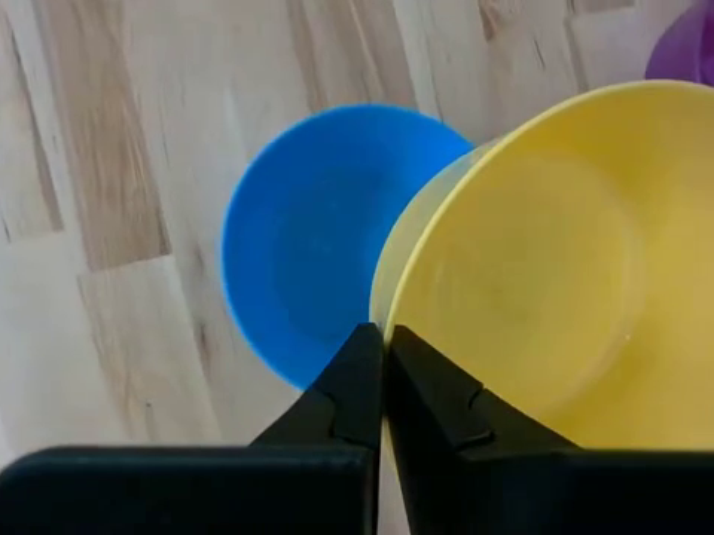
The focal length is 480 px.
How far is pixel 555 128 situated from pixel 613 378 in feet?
0.28

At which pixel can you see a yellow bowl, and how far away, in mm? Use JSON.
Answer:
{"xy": [574, 283], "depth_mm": 157}

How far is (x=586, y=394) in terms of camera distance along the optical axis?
0.16 metres

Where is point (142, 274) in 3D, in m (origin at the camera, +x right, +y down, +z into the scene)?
(-0.100, 0.003, 0.219)

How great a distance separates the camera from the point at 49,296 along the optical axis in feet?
0.69

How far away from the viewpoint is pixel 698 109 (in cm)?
11.1

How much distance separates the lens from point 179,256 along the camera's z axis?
0.727 feet

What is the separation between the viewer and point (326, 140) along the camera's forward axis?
0.665 feet

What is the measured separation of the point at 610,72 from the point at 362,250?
16.6cm

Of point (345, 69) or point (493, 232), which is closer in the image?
point (493, 232)

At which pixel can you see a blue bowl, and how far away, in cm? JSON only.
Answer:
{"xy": [301, 245], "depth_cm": 22.9}

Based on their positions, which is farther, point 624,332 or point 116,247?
point 116,247

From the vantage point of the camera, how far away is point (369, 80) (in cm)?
23.8

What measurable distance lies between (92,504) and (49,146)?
0.23 metres

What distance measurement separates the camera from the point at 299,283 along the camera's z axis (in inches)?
8.98

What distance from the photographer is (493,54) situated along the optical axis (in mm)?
249

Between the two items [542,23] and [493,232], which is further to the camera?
[542,23]

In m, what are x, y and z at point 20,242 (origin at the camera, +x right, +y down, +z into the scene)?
(-0.152, -0.011, 0.210)

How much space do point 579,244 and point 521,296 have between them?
0.080 ft
